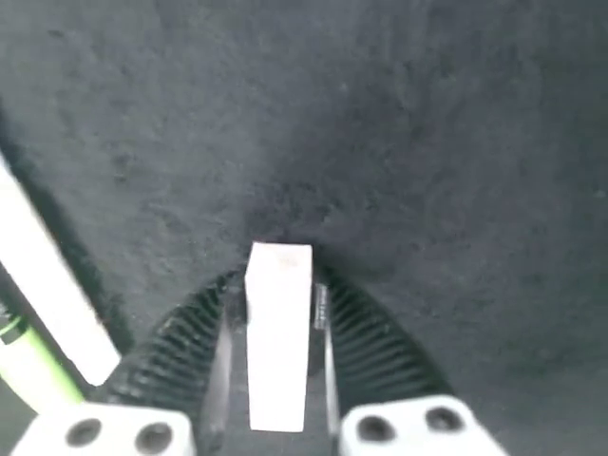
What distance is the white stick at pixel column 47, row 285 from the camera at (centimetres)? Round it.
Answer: 12 centimetres
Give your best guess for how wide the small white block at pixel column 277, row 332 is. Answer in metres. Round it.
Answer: 0.02 metres
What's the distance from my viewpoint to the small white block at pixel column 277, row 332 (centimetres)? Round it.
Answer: 12 centimetres
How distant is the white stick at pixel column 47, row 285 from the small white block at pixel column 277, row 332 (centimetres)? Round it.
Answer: 7 centimetres
